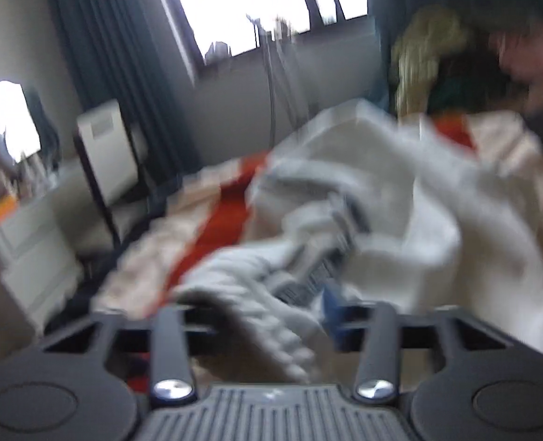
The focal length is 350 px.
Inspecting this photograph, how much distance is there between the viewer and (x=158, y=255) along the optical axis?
59.3cm

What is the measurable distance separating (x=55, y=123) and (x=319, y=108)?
1636 millimetres

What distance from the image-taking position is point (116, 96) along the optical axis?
1.998 meters

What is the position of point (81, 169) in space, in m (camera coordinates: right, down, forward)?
(-0.917, -0.244, 1.491)

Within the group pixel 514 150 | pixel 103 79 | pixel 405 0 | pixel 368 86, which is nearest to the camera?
pixel 514 150

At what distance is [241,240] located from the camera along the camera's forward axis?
0.573 metres

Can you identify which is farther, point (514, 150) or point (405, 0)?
point (405, 0)

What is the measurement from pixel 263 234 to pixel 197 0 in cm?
187.9

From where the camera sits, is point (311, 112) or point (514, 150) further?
point (311, 112)

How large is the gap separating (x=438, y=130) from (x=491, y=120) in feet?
0.401

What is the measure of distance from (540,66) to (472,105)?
0.346 metres

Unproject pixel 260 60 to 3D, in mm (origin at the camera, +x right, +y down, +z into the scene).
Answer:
(-65, -892, 1801)

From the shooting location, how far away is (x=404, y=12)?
1368 millimetres

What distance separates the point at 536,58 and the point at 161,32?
6.421 feet

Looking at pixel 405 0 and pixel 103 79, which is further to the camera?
pixel 103 79

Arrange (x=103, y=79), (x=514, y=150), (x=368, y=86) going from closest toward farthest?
(x=514, y=150)
(x=368, y=86)
(x=103, y=79)

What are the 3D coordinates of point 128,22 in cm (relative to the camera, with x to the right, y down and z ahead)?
(-87.6, -119.8, 173.8)

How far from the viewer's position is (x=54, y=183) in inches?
55.74

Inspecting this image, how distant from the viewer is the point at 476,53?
3.665ft

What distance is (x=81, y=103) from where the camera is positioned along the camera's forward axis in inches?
80.47

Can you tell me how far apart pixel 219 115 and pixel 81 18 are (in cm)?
122.3

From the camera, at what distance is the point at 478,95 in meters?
1.101

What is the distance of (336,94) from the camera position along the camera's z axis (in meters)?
1.729
